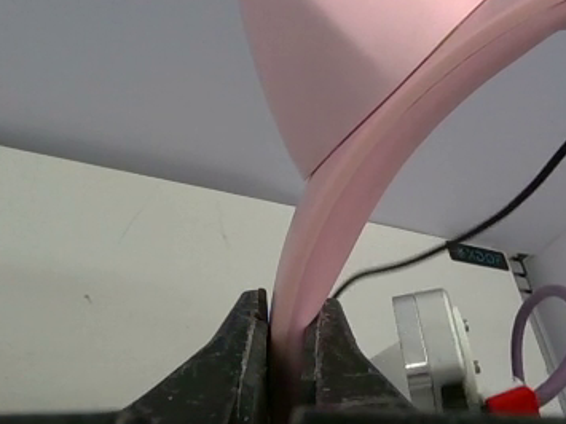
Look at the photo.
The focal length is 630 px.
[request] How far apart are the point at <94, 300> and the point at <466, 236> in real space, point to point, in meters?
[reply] 0.540 meters
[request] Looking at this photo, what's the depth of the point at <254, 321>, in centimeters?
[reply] 12.3 centimeters
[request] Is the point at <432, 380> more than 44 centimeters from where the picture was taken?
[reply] nope
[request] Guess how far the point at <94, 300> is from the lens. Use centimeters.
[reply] 60.8 centimeters
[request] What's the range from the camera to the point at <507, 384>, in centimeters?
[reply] 76.5 centimeters
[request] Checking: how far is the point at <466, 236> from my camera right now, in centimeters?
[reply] 90.3 centimeters
